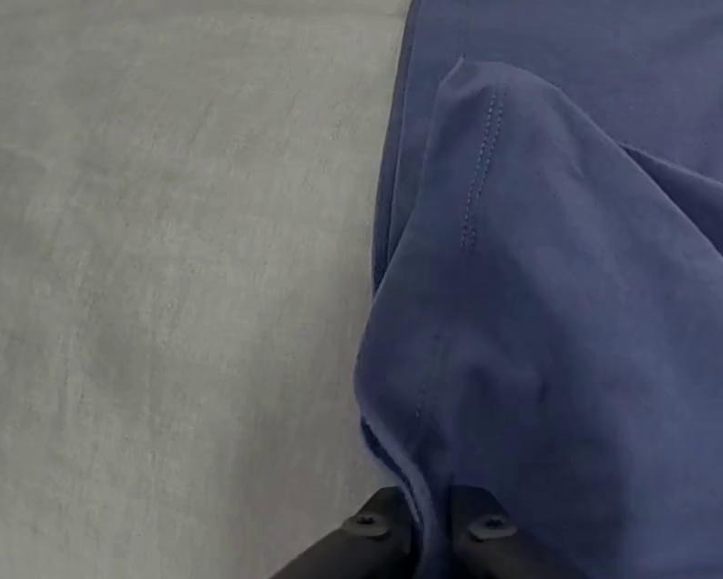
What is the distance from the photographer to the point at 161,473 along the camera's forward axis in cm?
11.7

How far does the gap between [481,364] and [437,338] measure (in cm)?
1.2

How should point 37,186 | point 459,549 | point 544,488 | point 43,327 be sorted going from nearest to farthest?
point 459,549 → point 544,488 → point 43,327 → point 37,186

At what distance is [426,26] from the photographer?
190 millimetres

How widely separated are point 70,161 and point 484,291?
14.8 cm

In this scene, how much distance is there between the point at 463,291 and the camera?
0.121 meters

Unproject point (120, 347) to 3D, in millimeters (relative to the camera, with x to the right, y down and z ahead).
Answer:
(-66, 16, 132)

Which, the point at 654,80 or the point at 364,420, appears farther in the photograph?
the point at 654,80

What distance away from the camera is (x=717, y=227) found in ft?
0.453

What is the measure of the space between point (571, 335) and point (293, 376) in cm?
6.8

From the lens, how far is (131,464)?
11.8 centimetres

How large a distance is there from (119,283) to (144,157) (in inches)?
1.86

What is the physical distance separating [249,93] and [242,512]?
13.6 cm

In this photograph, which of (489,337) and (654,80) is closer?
(489,337)

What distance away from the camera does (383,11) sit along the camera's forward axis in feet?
0.644

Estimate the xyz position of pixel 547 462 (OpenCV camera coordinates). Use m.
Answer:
(0.043, 0.042, 0.114)

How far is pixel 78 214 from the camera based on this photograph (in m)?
0.153

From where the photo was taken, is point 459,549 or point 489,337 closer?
point 459,549

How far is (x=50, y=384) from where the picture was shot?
12.8cm

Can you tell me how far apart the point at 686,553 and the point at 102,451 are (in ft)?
0.498

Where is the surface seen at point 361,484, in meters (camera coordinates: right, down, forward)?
(-0.001, 0.045, 0.115)

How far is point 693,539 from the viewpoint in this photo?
106 mm

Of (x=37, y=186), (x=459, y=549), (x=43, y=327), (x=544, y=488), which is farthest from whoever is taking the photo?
(x=37, y=186)
